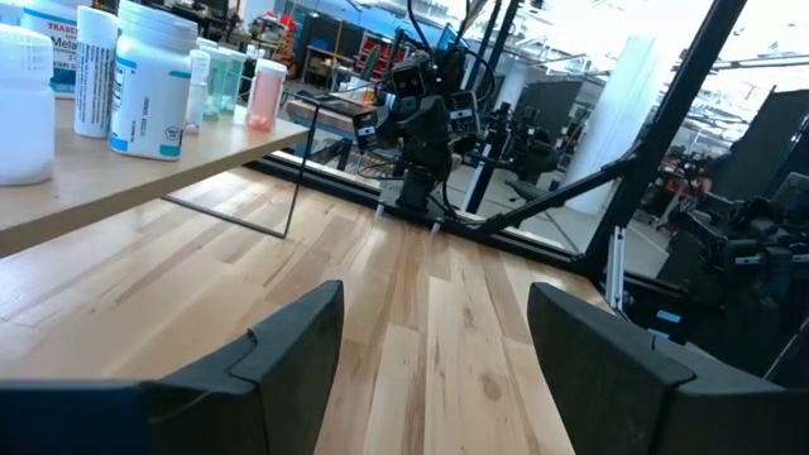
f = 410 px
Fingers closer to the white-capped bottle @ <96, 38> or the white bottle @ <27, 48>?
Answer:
the white bottle
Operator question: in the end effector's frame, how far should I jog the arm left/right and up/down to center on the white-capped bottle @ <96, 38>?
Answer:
7.4 inches to the left / 3.1 inches up
